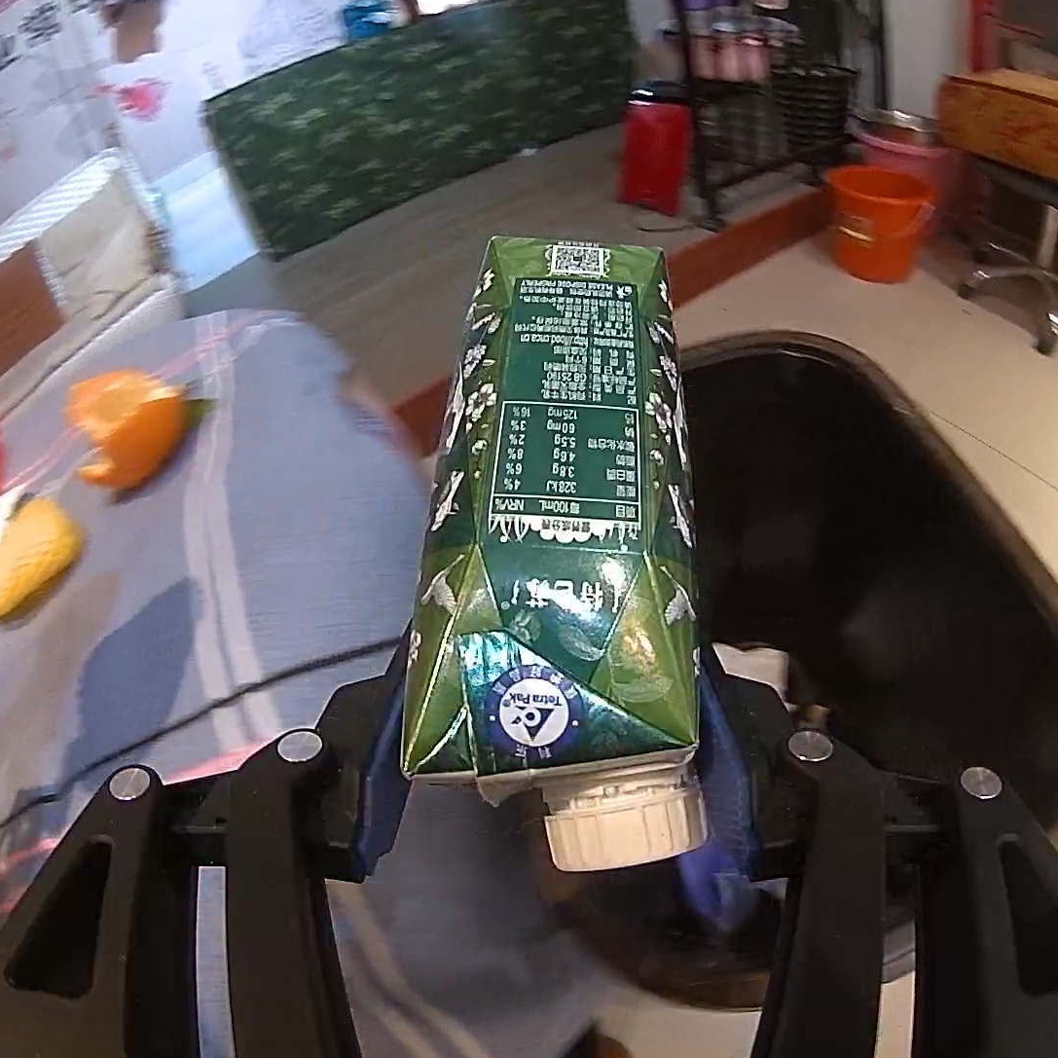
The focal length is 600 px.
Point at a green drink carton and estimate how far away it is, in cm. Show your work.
Pixel: (565, 520)
Endpoints: (422, 555), (693, 552)
Span in the image = √((693 − 422)² + (555 − 552)²) = 271 px
Real span ≈ 4.4 cm
Distance = focal length × real span ÷ span in the image = 600 × 4.4 ÷ 271 = 9.7 cm
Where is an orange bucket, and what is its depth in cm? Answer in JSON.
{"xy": [882, 222], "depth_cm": 124.7}
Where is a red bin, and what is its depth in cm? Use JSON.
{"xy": [653, 141], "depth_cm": 143.7}
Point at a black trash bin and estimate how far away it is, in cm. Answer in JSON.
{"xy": [946, 558], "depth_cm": 23.2}
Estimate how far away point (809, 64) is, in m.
1.394
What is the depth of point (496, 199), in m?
1.919
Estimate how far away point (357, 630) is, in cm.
18.0
